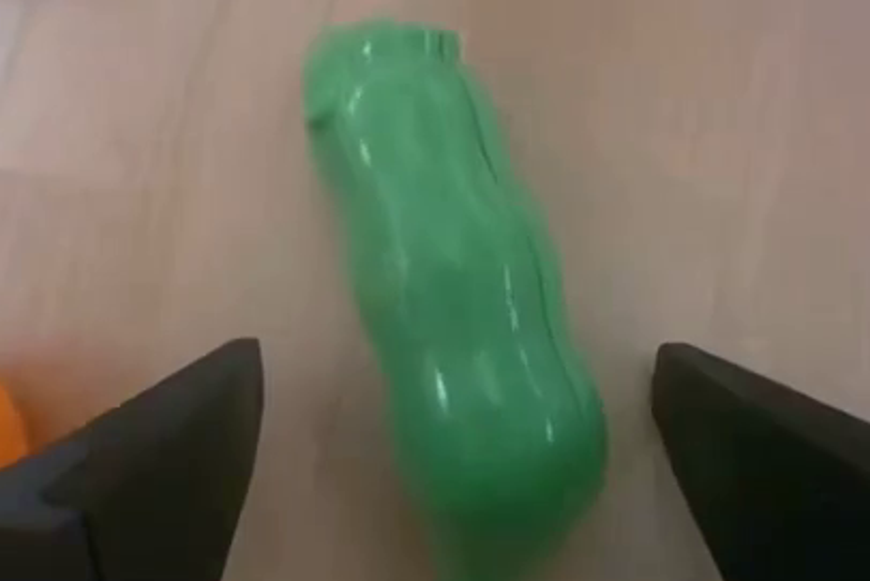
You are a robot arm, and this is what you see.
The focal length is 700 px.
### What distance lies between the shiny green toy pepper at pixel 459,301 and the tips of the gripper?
I estimate 2 centimetres.

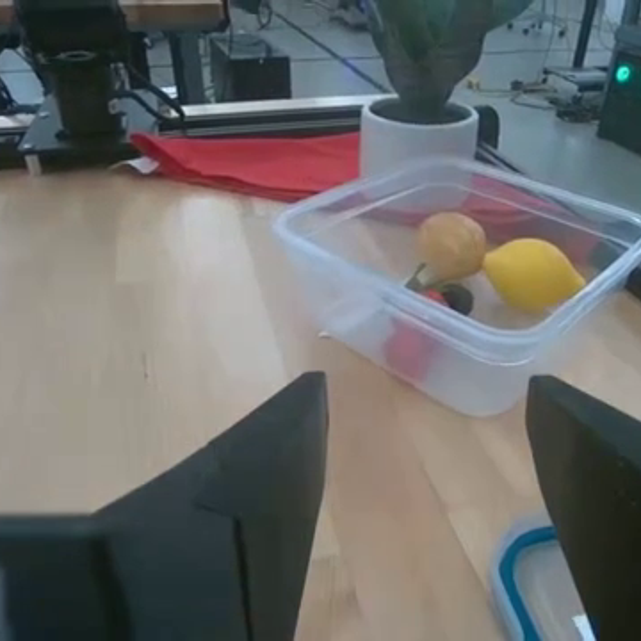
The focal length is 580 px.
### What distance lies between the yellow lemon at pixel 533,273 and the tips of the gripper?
I estimate 27 centimetres.

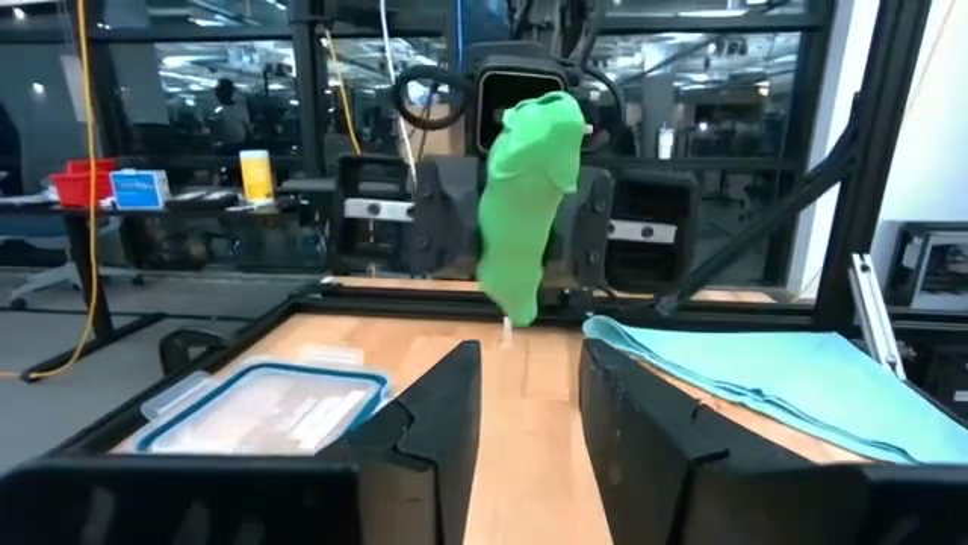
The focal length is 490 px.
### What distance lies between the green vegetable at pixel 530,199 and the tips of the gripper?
I estimate 6 centimetres.

